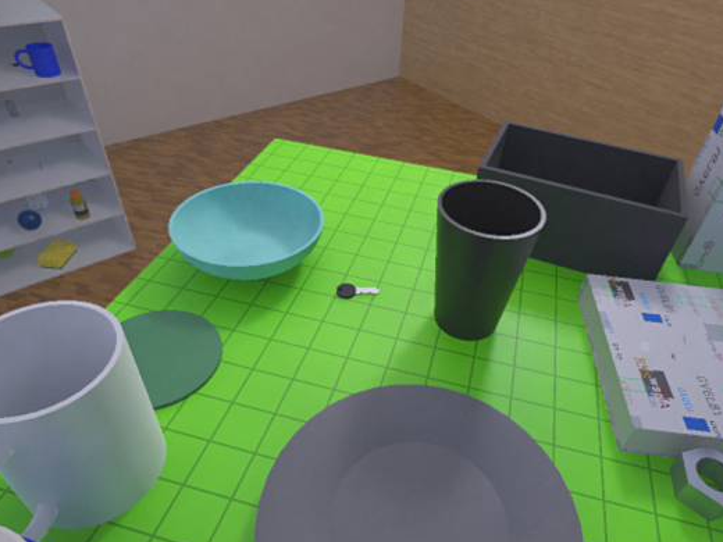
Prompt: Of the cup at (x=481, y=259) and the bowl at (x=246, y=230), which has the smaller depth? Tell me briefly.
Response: The cup, I think.

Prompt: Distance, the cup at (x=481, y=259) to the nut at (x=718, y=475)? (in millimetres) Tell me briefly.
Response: Close to 215 mm.

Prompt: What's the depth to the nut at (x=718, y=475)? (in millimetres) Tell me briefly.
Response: Roughly 329 mm.

